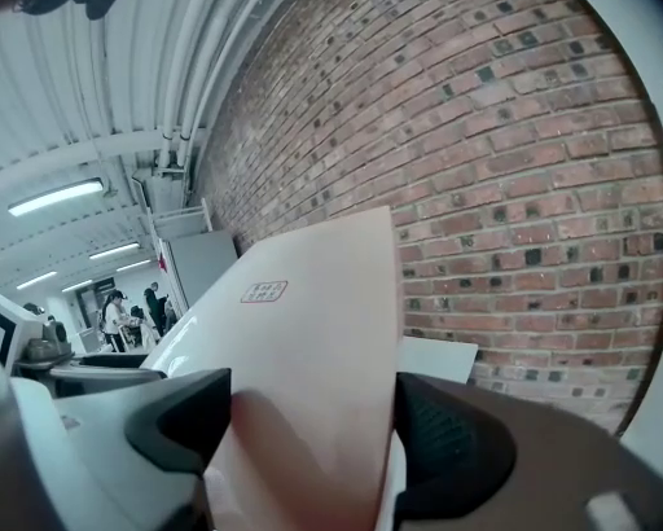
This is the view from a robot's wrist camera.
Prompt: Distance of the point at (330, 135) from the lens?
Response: 68.7 cm

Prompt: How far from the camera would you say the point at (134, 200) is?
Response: 237.8 cm

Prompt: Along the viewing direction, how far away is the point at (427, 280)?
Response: 59.0 cm

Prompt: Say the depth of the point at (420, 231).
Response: 57.3 cm

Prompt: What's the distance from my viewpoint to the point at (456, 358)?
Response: 46.3 cm

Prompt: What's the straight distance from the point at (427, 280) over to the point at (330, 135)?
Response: 62.9 cm

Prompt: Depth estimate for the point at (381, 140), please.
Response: 57.1 cm

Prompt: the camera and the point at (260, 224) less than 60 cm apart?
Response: no

